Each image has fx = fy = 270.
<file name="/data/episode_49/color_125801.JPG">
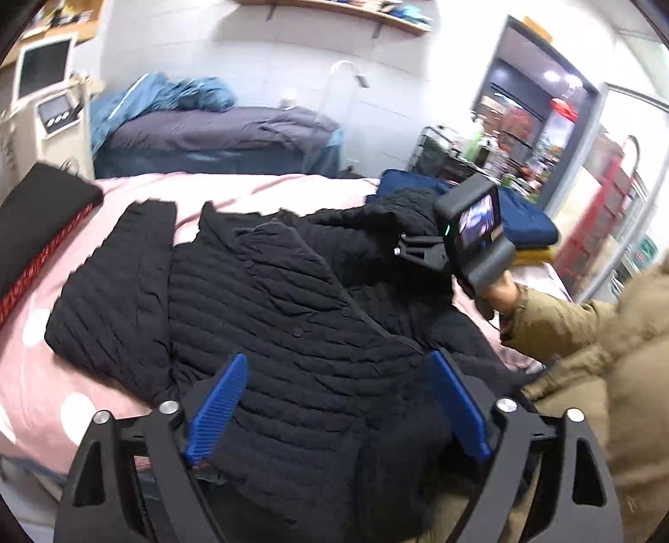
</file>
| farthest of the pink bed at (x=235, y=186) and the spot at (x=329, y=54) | the spot at (x=329, y=54) |
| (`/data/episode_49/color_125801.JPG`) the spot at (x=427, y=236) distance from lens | 30 cm |
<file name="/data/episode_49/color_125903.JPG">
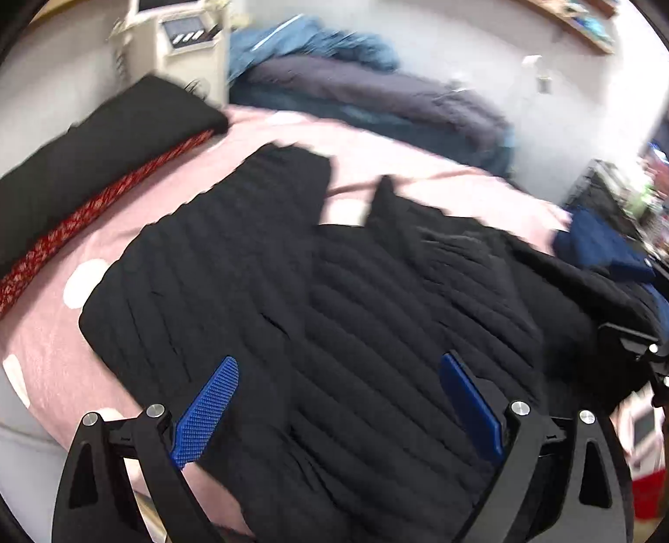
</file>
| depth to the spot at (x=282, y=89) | 93 cm |
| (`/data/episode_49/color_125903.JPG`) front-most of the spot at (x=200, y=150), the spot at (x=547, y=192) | the spot at (x=200, y=150) |
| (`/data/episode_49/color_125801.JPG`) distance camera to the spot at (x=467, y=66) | 114 cm |
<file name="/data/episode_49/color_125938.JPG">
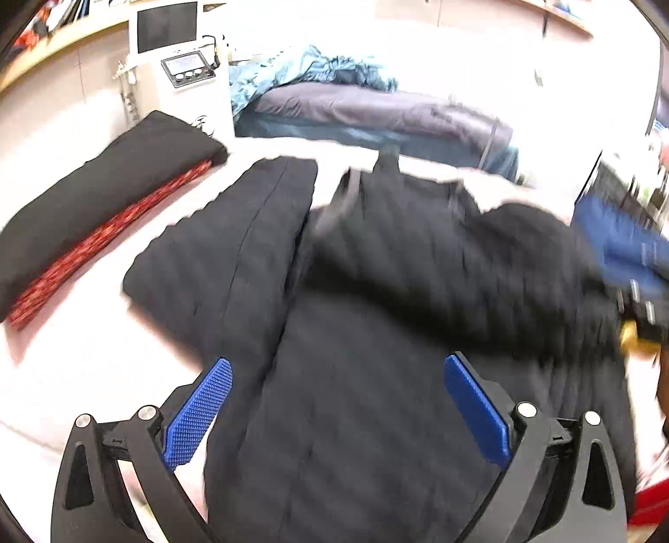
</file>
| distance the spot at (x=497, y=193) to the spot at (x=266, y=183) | 44 cm |
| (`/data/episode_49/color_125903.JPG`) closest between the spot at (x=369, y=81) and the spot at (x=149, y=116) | the spot at (x=149, y=116) |
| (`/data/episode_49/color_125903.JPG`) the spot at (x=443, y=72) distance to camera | 109 cm |
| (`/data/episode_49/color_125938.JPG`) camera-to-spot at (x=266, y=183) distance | 35 cm |
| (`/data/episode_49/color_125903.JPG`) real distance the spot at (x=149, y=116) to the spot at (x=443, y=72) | 147 cm |
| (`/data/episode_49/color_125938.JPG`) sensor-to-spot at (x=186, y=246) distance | 23 cm |
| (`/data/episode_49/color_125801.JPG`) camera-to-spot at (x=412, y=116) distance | 141 cm |
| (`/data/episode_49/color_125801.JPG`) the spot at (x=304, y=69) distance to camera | 128 cm |
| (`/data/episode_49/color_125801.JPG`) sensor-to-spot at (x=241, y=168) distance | 101 cm |
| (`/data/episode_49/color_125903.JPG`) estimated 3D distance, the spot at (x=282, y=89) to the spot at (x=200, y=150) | 79 cm |
